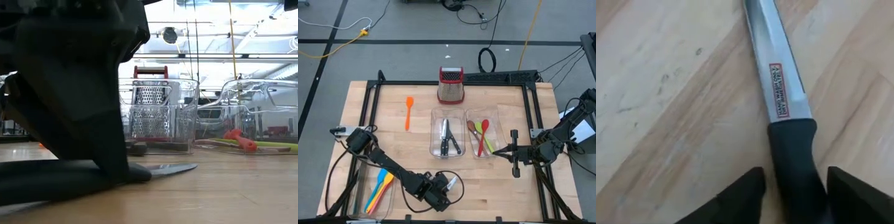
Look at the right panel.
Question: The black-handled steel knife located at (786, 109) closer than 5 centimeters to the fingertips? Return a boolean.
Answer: True

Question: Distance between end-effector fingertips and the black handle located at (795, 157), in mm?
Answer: 13 millimeters

